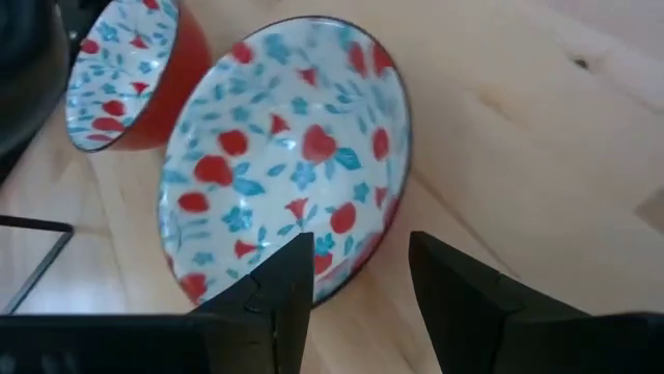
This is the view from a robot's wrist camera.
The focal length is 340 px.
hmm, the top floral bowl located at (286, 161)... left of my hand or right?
left
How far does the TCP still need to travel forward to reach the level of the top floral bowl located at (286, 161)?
about 77 mm
